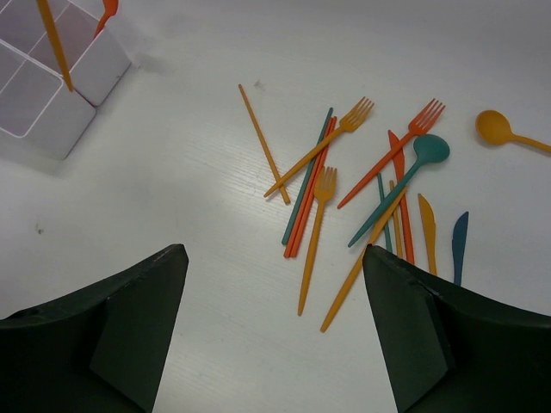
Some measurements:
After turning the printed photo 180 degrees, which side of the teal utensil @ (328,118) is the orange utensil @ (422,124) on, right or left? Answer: left
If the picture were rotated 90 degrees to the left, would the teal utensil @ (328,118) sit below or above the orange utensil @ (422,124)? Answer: below
